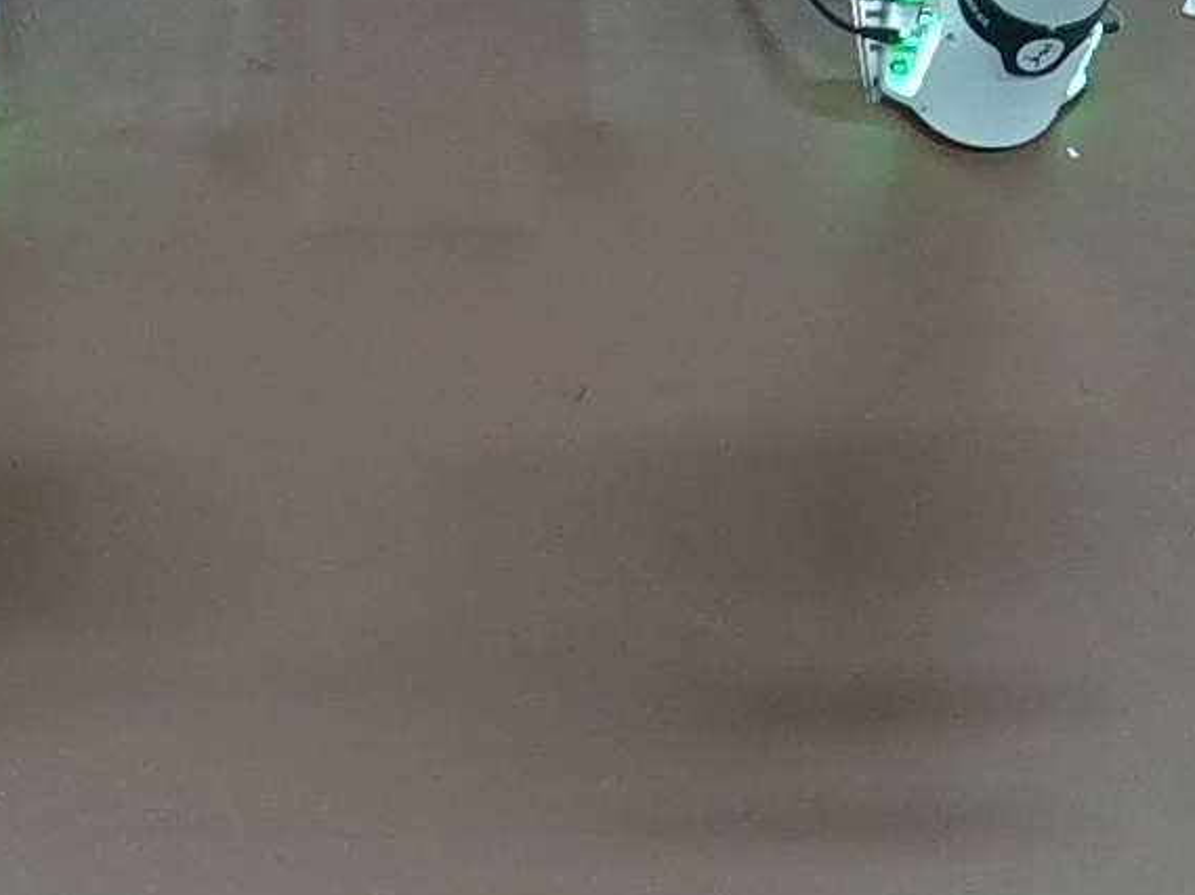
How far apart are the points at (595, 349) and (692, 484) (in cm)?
15.0
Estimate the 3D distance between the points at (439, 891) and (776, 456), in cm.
45.9
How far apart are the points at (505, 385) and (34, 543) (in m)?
0.424
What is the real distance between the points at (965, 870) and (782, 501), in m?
0.324
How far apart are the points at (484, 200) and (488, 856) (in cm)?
58.7
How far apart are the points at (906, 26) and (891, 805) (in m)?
0.718
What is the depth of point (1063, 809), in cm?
106.3
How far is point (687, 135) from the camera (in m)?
1.290
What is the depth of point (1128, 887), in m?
1.041
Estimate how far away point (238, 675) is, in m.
1.117
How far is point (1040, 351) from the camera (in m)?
1.206
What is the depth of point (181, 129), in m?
1.302
